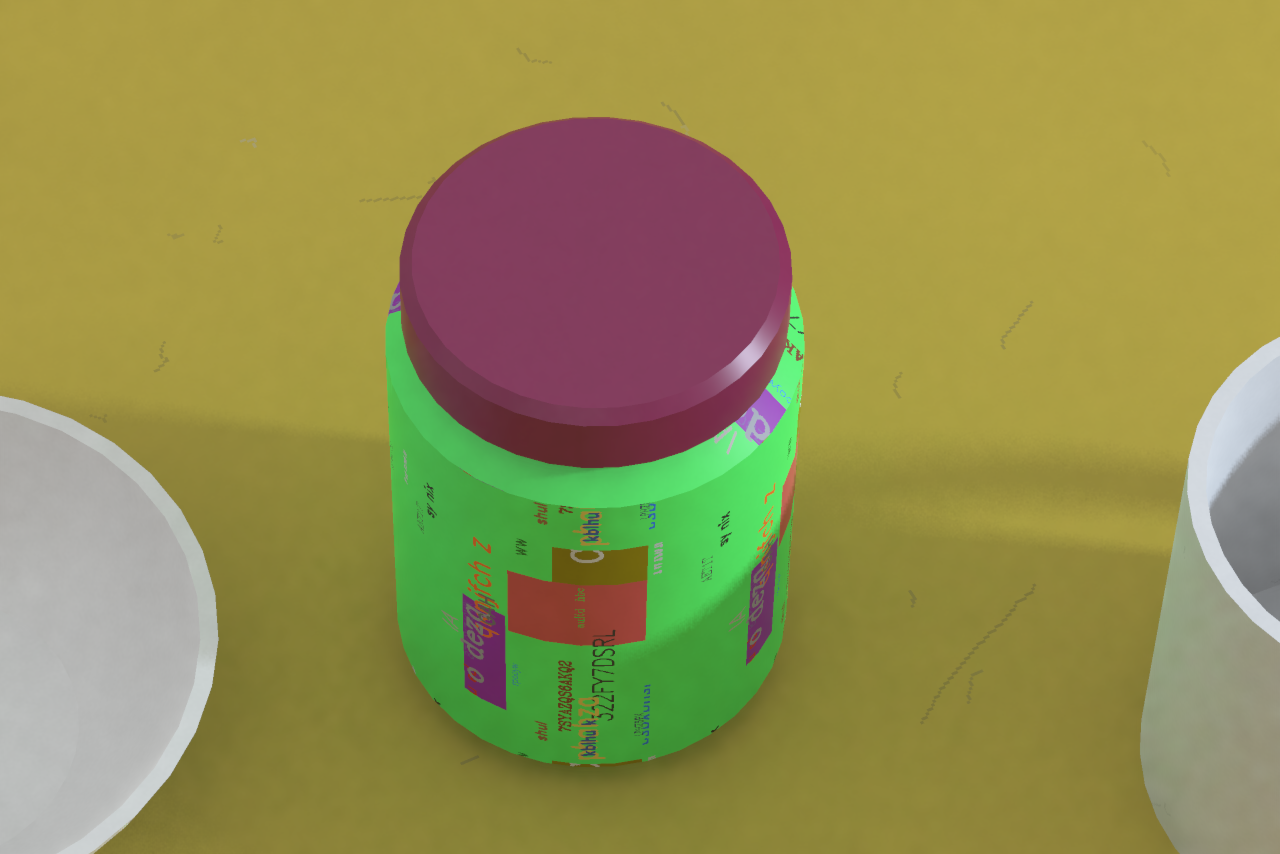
Need depth of the jar at (593, 440) from the camera. Measure in inches. Return JSON. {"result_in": 29.6}
How far are the jar at (593, 440) and the spot at pixel (641, 498) from each other? Measure in inches. Return JSON. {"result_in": 0.6}
how much deeper in the frame is the spot at pixel (503, 123) than the spot at pixel (705, 165)
Measure in inches. Return JSON. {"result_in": 5.4}
How far is the spot at pixel (758, 626) from where the picture was taken? Measure in inches. Return JSON. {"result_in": 32.1}
How far does the camera sit from the spot at pixel (366, 378)? Measure in inches. Return JSON. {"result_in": 34.6}
